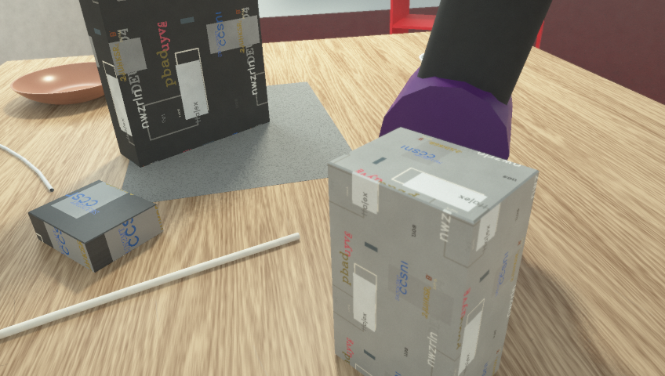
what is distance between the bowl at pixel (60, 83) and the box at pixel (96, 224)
55.1 cm.
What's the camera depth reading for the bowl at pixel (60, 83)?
84.7 cm.
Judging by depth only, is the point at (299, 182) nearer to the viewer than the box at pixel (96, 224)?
Nope.
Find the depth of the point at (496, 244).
23.0 cm.
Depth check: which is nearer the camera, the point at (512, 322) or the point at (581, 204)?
The point at (512, 322).
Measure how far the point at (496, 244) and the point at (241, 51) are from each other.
47.7 cm.
